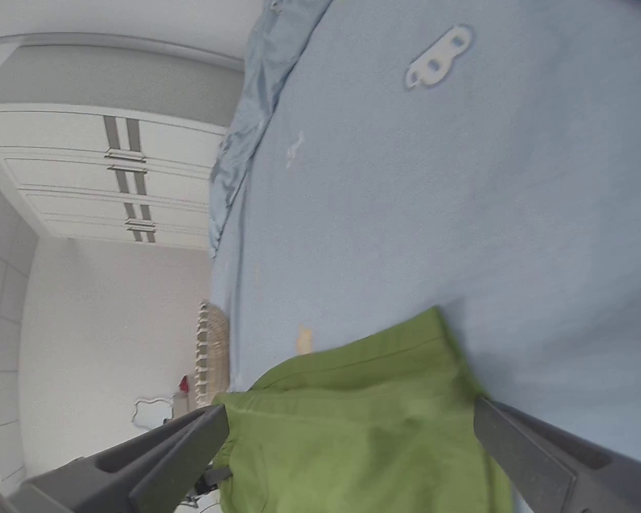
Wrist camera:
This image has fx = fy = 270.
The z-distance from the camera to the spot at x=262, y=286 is 15.5 inches.
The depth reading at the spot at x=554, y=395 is 2.4 inches.
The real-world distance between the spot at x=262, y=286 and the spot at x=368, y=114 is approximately 11.1 inches.
